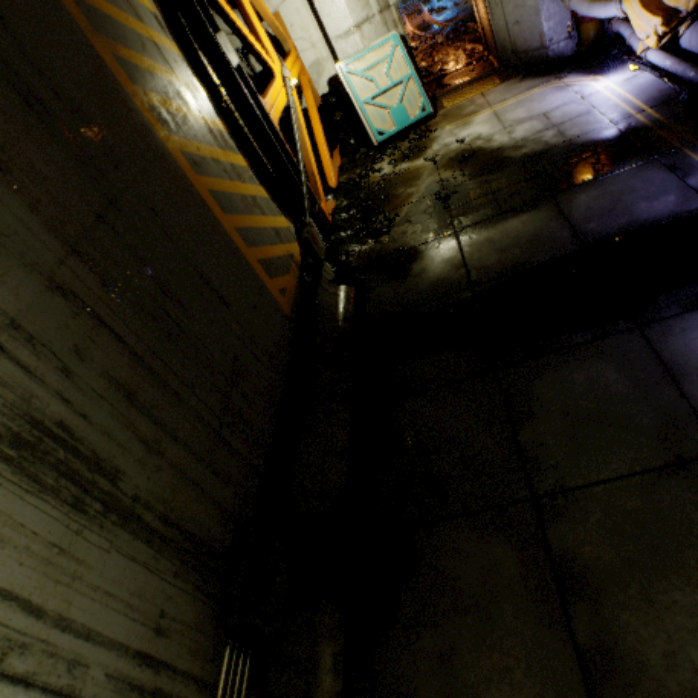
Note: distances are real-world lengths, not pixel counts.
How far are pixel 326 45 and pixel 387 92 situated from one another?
1.85m

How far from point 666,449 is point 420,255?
4.42 meters

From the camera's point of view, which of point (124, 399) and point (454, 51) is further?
point (454, 51)

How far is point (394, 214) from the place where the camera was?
28.4 feet

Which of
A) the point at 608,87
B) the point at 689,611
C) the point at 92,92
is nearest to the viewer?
the point at 689,611

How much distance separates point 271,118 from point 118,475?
628 centimetres

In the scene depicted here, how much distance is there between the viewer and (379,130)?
10867mm

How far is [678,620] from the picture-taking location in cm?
326

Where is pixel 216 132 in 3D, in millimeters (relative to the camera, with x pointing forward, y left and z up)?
(5670, 1563, 2596)

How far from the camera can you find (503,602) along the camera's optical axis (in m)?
3.83

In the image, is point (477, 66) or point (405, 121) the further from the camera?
point (477, 66)

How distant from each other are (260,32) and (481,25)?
6.59 m

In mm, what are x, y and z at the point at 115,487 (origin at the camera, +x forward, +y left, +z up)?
(3104, 1363, -793)

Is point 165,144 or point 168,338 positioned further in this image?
point 165,144

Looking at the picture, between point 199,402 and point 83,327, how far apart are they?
112cm

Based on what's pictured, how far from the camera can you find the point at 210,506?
3820mm

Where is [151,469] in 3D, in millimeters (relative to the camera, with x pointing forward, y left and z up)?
(3400, 1269, -759)

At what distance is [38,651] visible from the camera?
2503 mm

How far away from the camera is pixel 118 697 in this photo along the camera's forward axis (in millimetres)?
2801

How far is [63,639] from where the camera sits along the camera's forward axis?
262 centimetres

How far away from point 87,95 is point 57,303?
1886mm

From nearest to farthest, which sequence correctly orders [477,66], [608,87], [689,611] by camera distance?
[689,611] → [608,87] → [477,66]

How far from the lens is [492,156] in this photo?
859 centimetres
